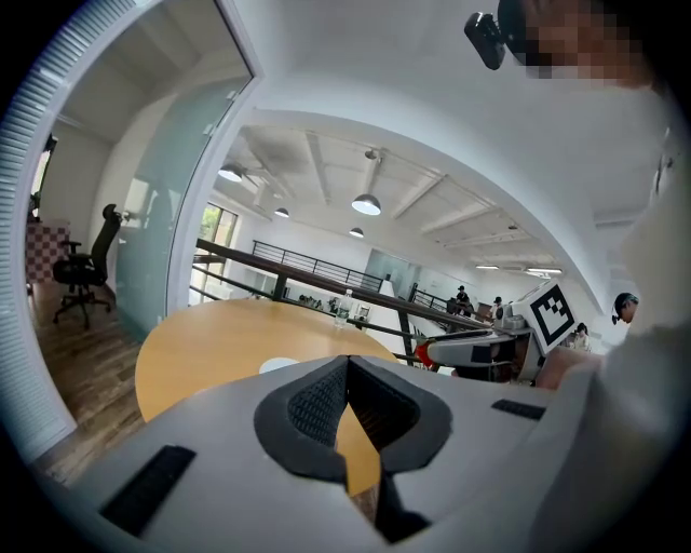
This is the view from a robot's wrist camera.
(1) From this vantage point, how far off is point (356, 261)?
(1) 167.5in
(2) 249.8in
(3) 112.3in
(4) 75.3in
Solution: 2
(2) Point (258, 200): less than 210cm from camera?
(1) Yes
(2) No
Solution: 2
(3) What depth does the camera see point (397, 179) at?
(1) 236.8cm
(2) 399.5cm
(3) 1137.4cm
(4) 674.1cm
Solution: 2
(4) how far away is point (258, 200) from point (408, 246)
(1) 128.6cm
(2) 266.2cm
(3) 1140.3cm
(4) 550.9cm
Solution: 4
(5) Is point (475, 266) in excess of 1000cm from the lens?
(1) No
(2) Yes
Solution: 1
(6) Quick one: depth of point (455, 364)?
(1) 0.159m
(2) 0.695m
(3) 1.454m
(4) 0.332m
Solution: 1
